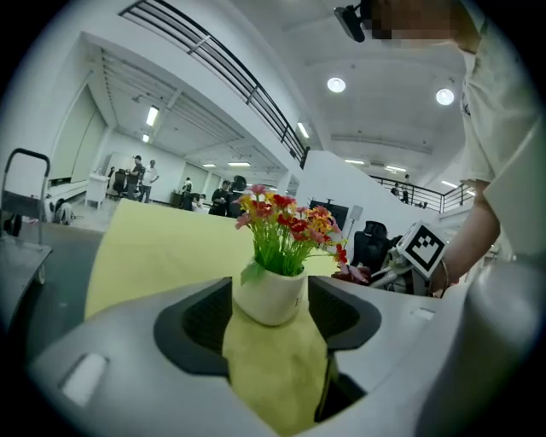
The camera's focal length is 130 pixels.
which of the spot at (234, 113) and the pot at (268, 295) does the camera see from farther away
I'd go with the spot at (234, 113).

